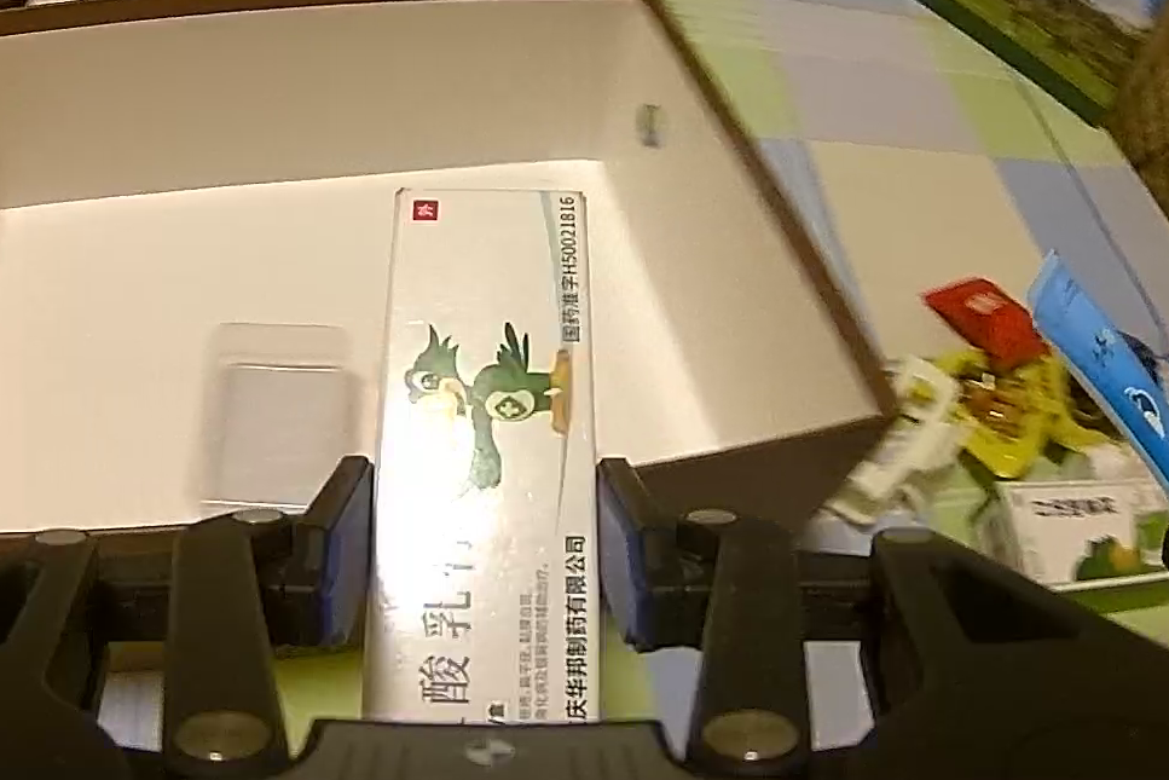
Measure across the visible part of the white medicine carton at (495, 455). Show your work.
Physical span ≈ 3.6 cm
Opposite edges: (377, 455), (595, 455)
Span in pixels = 595 − 377 = 218 px
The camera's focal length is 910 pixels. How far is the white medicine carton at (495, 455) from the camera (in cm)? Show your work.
Depth = focal length × physical span / span in pixels = 910 × 3.6 / 218 = 15.0 cm
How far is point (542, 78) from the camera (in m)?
0.434
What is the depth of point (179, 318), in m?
0.386
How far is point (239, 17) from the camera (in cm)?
37.1
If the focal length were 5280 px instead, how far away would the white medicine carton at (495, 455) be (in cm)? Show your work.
Depth = focal length × physical span / span in pixels = 5280 × 3.6 / 218 = 87.2 cm
